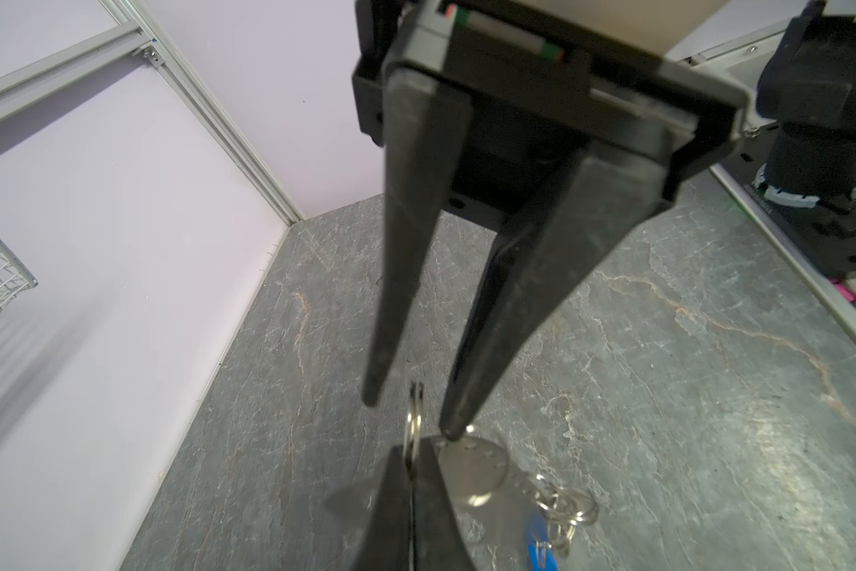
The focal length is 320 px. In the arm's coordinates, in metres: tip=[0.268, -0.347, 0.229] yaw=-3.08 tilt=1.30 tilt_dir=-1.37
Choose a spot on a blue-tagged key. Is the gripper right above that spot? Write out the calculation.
Blue-tagged key: at (538, 539)
Going straight down, the gripper lands at: (537, 566)
Offset right in the image ≈ 0.005 m
Offset up in the image ≈ 0.014 m
Image right, in the arm's axes = (cos(yaw), sin(yaw)) = (cos(-3.08), sin(-3.08)) = (-0.998, -0.062)
Image up, in the arm's axes = (-sin(yaw), cos(yaw)) = (0.062, -0.998)
Move = offset right · image right + offset up · image up = 0.005 · (-0.998, -0.062) + 0.014 · (0.062, -0.998) = (-0.004, -0.014) m
New position = tip + move = (0.268, -0.347) + (-0.004, -0.014) = (0.264, -0.361) m
Distance to move = √((-0.004)² + (-0.014)²) = 0.015 m
Lined up (within 0.02 m)? 0.015 < 0.02, so yes
